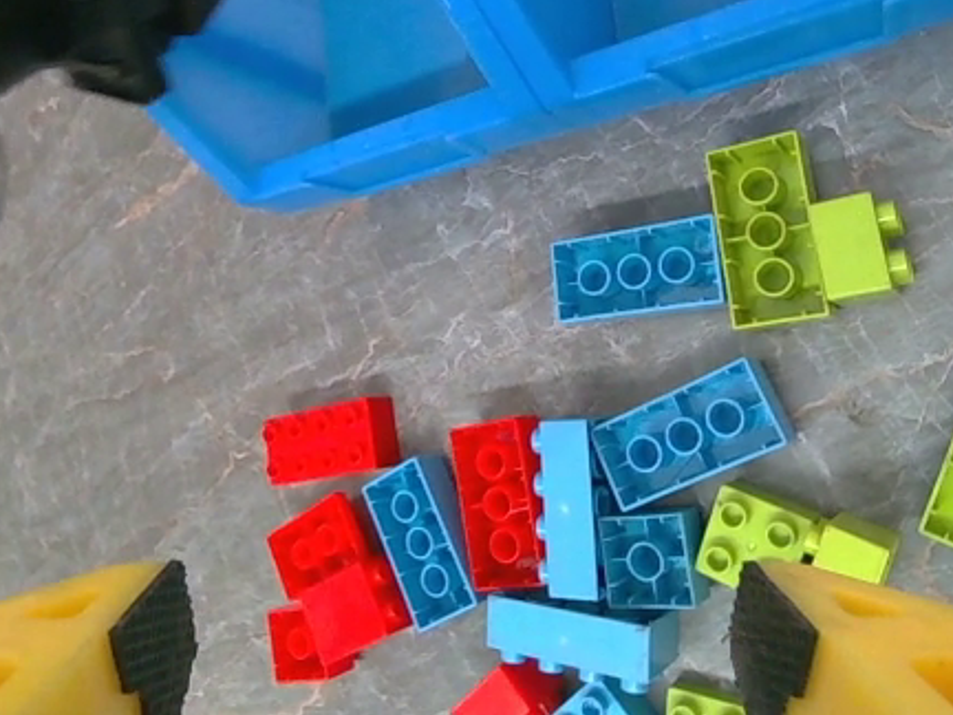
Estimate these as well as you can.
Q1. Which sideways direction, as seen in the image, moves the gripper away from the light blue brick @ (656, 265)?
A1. left

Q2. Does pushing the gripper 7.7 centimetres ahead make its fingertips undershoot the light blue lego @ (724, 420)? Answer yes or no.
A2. yes

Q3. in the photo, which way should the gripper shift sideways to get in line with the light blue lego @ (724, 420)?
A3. right

